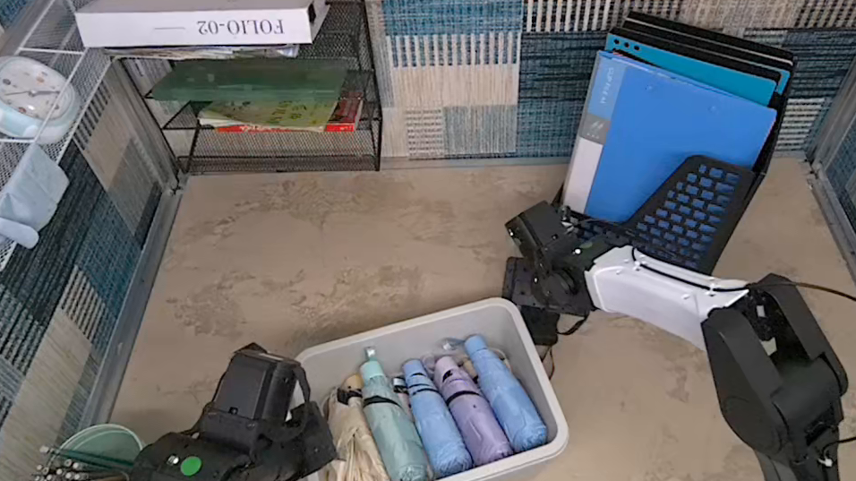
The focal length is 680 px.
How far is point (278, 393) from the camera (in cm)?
60.6
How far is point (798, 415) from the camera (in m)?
0.560
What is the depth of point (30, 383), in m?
0.870
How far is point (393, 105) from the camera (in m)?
1.171
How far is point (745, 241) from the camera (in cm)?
111.5
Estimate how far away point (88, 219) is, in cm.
101.3
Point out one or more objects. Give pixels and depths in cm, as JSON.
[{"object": "teal file folder", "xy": [614, 42], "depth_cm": 96.0}, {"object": "white folio box", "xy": [194, 21], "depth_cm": 80.1}, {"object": "black wire shelf rack", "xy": [313, 105], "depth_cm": 104.3}, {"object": "white round clock", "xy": [34, 98], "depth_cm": 76.9}, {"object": "green book on shelf", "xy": [221, 90], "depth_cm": 95.0}]
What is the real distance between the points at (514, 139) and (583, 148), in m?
0.255
